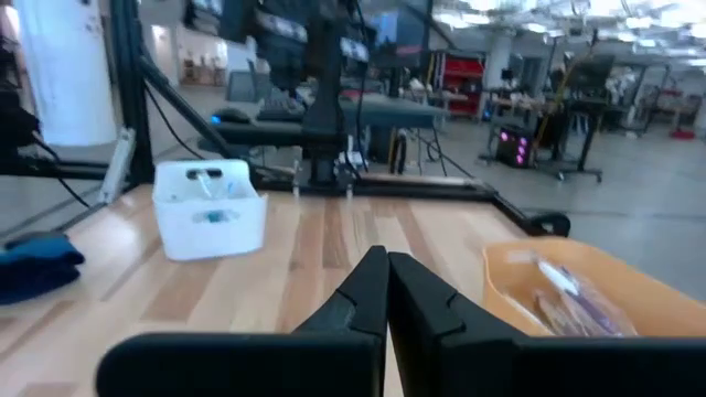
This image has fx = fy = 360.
is the surface at (147, 135) behind the surface at (612, 202) depth-wise
No
Judging by depth only, is the surface at (55, 311) nearer to the viewer than the surface at (683, 291)?
Yes
distance the surface at (284, 312) and the surface at (55, 311)
Use millimeters.
Around 222 millimetres, point to point.
What's the depth of the surface at (380, 258) in this frame, in millimeters?
Estimated at 94 millimetres.
